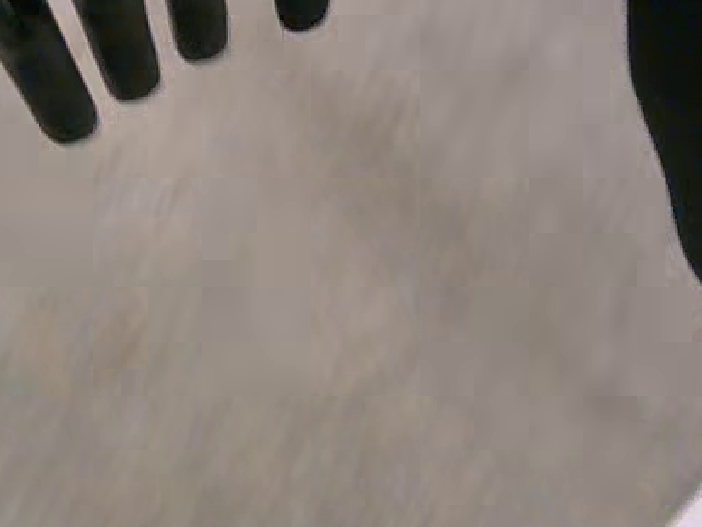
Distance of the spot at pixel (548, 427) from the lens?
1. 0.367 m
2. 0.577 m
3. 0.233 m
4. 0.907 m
2. 0.577 m
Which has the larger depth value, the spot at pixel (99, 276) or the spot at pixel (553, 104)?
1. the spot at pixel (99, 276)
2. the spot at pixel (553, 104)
2. the spot at pixel (553, 104)
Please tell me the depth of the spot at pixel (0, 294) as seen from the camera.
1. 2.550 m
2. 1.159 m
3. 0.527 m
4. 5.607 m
3. 0.527 m
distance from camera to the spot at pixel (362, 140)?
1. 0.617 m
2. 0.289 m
1. 0.617 m
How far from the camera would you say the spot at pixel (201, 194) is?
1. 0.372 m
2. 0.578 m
2. 0.578 m
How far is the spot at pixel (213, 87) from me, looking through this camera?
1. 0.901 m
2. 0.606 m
2. 0.606 m
